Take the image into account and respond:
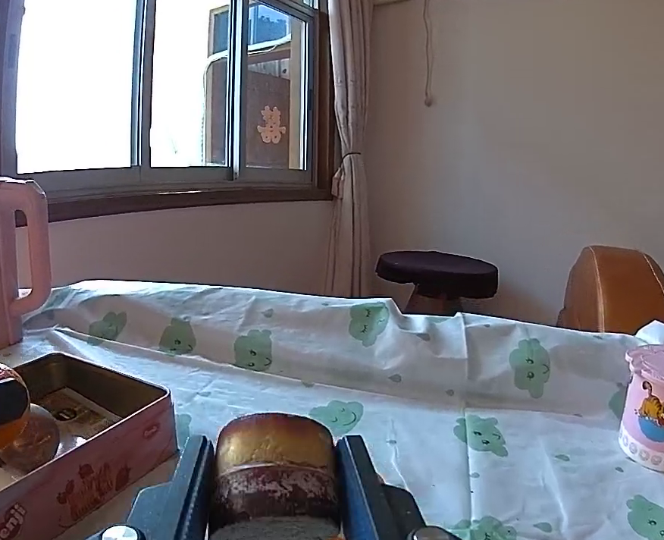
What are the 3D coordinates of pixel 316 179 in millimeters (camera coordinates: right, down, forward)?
(-77, -490, 2489)

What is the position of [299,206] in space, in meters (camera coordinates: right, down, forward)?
(-0.157, -0.317, 2.315)

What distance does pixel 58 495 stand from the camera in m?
0.21

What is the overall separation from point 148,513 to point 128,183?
1.62 metres

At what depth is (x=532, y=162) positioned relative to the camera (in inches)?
90.42

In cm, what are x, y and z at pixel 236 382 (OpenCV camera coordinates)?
(-9.2, 10.9, 43.6)

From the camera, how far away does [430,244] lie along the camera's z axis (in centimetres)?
262.5

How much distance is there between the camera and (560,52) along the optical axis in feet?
6.93

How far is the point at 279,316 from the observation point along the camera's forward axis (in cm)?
50.2

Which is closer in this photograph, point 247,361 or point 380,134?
point 247,361

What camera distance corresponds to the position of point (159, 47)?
5.201 ft

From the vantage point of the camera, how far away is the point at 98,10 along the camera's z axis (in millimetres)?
1313

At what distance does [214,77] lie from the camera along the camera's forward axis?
1882mm

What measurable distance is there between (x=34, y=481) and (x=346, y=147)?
239.2 centimetres

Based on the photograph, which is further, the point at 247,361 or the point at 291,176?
the point at 291,176

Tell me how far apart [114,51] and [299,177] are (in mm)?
1206

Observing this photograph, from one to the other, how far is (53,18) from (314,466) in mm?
1647

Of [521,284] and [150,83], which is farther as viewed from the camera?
[521,284]

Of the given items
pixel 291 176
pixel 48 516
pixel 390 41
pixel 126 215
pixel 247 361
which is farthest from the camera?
pixel 390 41

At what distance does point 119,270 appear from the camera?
144.0 cm

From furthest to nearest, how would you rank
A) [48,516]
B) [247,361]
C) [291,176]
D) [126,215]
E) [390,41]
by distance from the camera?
[390,41]
[291,176]
[126,215]
[247,361]
[48,516]

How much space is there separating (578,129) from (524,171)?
1.301ft

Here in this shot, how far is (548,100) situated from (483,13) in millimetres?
617
